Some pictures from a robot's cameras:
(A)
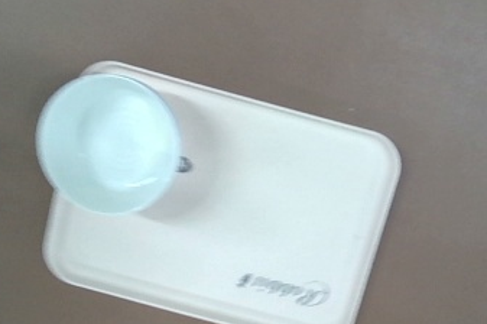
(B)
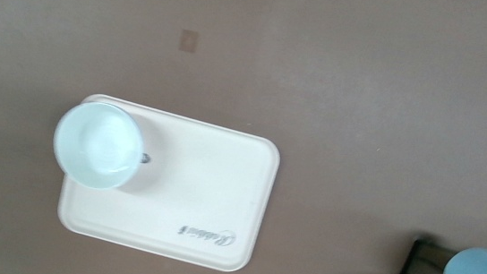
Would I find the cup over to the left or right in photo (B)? Left.
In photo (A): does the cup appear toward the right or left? Left.
